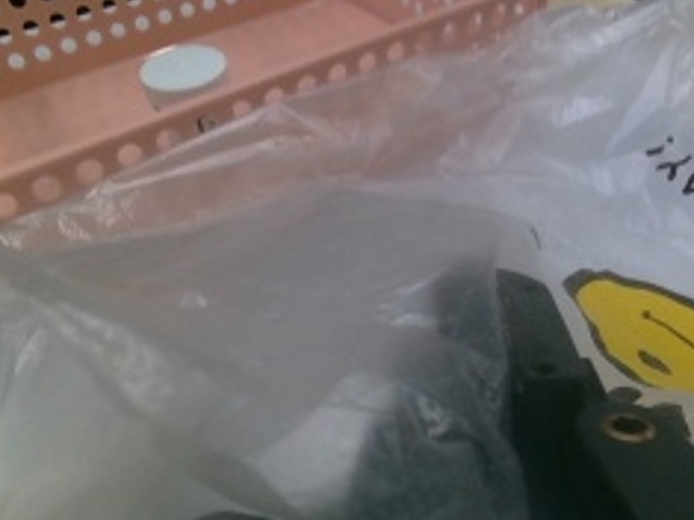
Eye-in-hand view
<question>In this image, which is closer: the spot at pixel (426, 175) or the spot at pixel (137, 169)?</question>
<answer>spot at pixel (137, 169)</answer>
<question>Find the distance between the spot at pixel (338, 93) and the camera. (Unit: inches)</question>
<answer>10.9</answer>
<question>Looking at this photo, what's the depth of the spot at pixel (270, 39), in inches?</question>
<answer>17.4</answer>
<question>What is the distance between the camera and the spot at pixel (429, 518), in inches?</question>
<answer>2.4</answer>
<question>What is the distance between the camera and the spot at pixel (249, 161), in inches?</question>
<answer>10.4</answer>
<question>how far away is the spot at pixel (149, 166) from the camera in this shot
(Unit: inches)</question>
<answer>9.8</answer>
